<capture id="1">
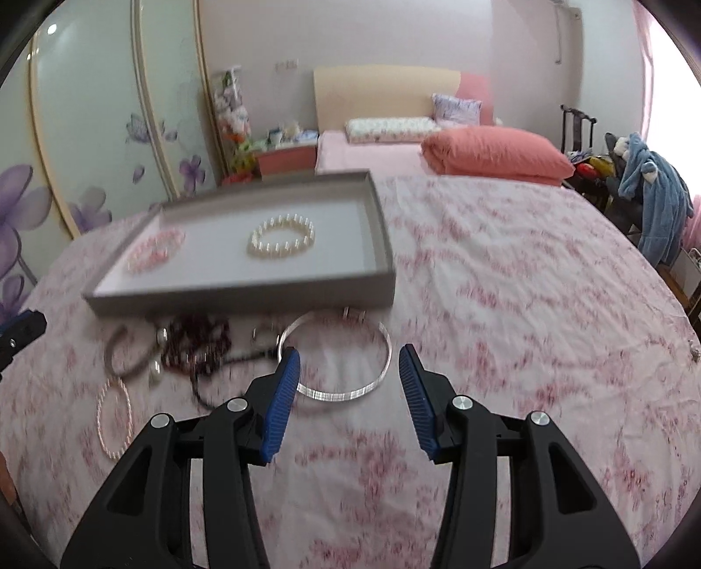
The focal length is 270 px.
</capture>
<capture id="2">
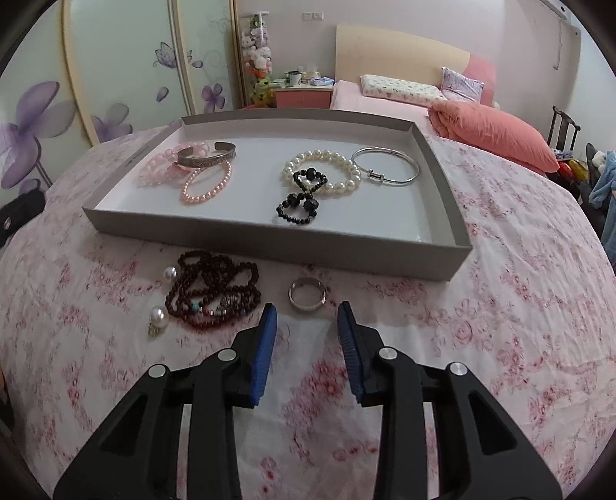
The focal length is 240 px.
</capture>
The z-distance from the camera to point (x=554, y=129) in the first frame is 1.82 meters.
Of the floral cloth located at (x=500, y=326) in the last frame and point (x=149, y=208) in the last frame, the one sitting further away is point (x=149, y=208) in the last frame.
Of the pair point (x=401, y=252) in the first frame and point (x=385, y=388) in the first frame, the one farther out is point (x=401, y=252) in the first frame.
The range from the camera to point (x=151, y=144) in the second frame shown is 0.24 meters.
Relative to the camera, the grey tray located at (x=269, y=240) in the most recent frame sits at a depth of 0.13 meters.
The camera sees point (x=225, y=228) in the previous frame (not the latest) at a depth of 0.30 meters.
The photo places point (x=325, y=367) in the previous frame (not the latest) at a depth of 0.16 meters.
